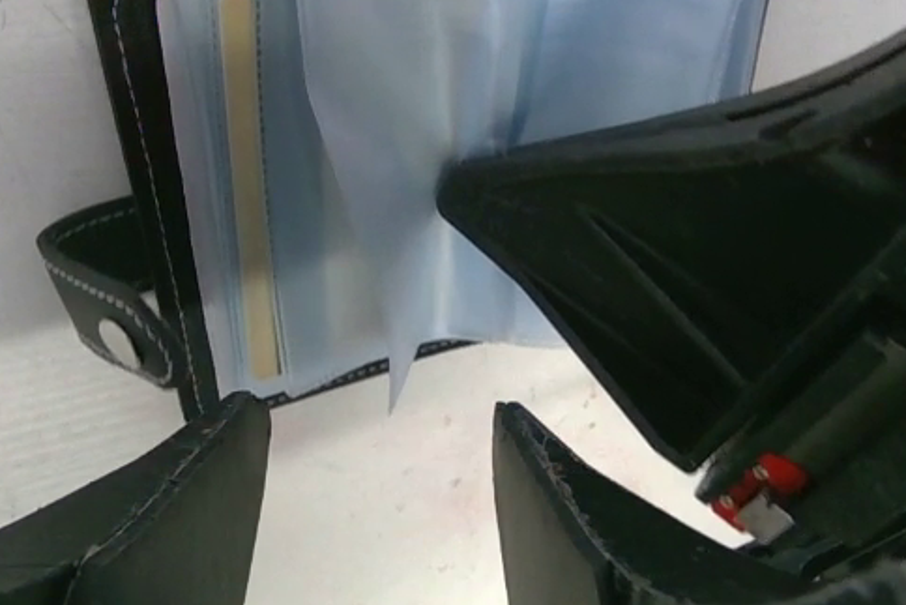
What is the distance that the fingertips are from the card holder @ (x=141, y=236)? around 6.0 centimetres
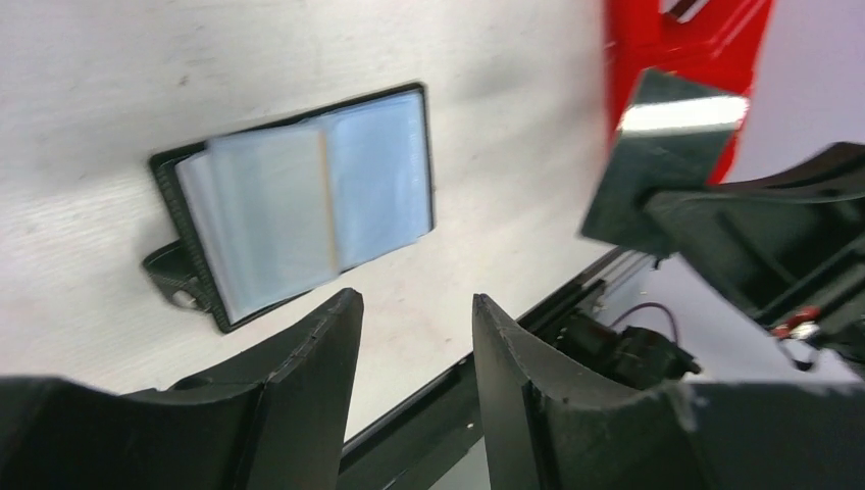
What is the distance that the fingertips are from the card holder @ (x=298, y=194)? around 11.6 centimetres
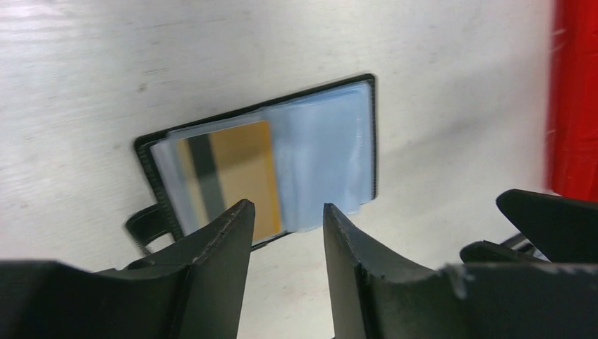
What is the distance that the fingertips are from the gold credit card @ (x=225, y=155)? around 5.4 centimetres
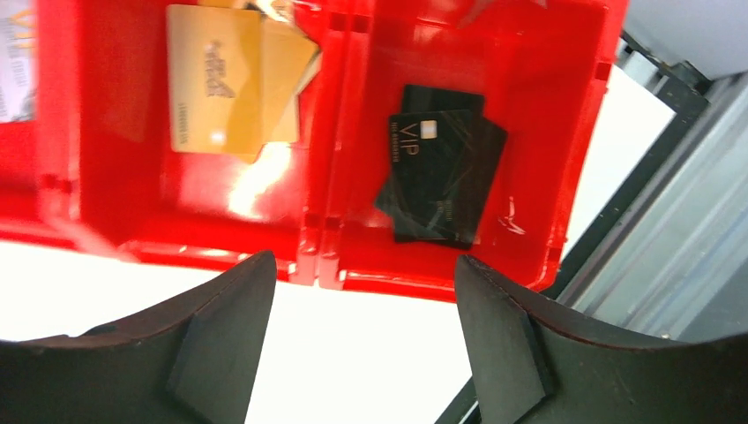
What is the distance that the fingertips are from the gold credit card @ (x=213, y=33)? around 17.3 centimetres
